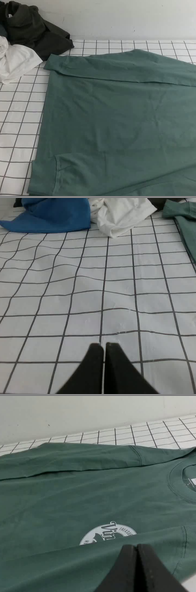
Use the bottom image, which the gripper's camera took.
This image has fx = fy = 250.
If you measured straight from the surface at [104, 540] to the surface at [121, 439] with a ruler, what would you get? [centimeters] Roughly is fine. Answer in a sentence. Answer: In the real scene, the surface at [104, 540] and the surface at [121, 439] are separated by 41 centimeters, point to point.
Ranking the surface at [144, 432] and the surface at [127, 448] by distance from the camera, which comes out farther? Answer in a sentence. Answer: Checking the surface at [144, 432] against the surface at [127, 448], the farther from the camera turns out to be the surface at [144, 432].
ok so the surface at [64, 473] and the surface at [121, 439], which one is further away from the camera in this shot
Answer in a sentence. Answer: As for the surface at [64, 473] and the surface at [121, 439], the farther away is the surface at [121, 439].
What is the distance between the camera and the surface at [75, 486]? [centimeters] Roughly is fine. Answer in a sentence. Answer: From the lens, the surface at [75, 486] is about 45 centimeters away.
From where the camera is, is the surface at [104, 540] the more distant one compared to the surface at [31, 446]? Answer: no
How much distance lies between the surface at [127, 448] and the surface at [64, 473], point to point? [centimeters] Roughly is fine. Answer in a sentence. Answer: The surface at [127, 448] and the surface at [64, 473] sit about 14 centimeters from each other.
